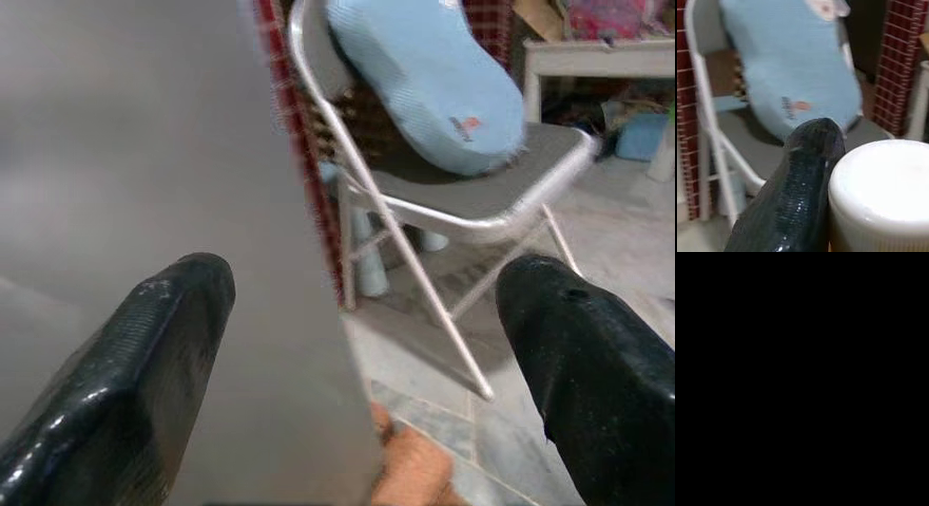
Query: Hey, which is nearer the camera, the white-capped orange bottle at x=904, y=213 or point x=684, y=34?
Result: Going with the white-capped orange bottle at x=904, y=213.
Query: Kindly provide the distance between the white-capped orange bottle at x=904, y=213 and point x=731, y=153. No need to be exact.
Result: Somewhere around 828 millimeters.
Query: Estimate the distance between the camera and point x=678, y=40. No need to be exact.
Result: Looks like 958 millimeters.
Query: Find the real distance, not the image one, between point x=850, y=171 and point x=710, y=180. No need to be exact.
Result: Roughly 1110 millimeters.
